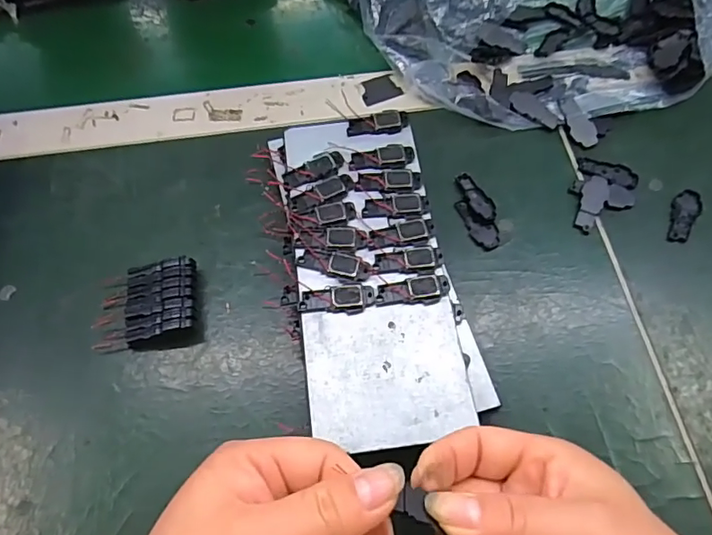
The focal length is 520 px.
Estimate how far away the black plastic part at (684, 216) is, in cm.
33.3
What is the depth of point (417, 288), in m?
0.275
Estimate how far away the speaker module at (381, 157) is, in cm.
31.7
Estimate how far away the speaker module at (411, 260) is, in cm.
28.4
